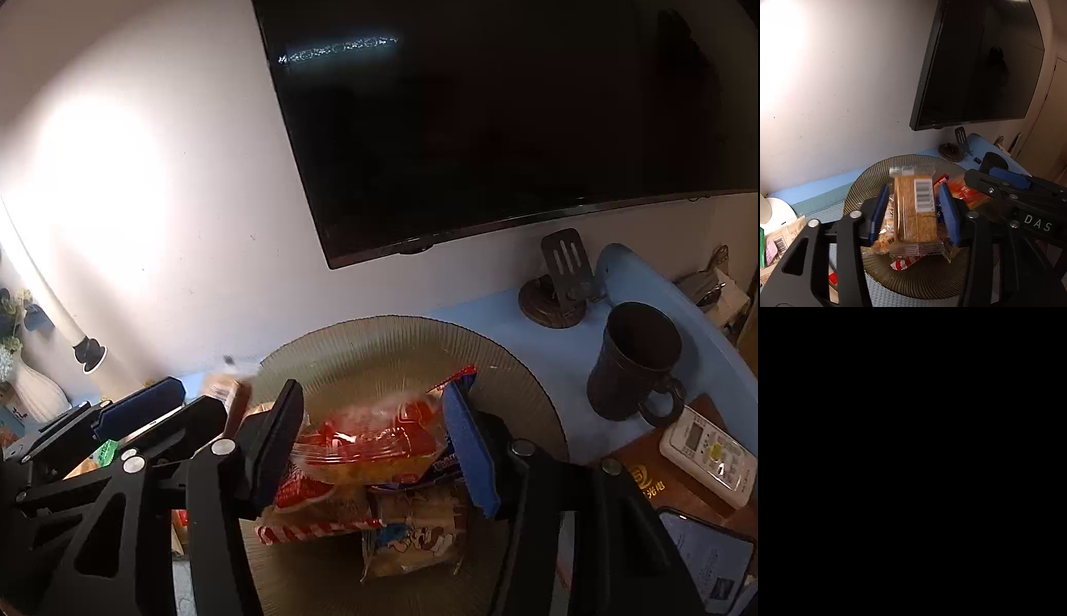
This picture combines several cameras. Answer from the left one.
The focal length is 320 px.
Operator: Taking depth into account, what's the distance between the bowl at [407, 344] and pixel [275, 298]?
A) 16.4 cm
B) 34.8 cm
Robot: A)
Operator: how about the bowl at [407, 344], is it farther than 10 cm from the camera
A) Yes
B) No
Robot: A)
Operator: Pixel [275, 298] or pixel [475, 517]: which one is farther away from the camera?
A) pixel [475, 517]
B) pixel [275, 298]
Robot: B)
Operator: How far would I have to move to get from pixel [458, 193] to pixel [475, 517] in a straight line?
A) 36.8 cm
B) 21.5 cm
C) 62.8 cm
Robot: B)
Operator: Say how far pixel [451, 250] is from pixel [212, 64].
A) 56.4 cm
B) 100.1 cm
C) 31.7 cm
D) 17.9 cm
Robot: C)
